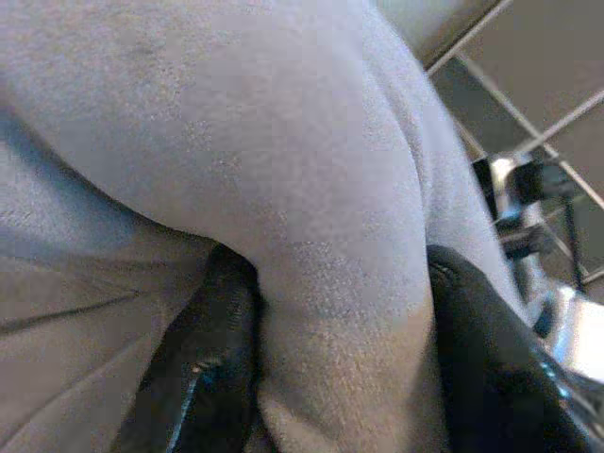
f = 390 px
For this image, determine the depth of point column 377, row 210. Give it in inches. about 3 in
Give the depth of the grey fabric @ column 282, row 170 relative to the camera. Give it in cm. about 6 cm
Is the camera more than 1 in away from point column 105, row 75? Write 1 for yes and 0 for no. 1
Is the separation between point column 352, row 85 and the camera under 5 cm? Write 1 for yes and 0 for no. 0
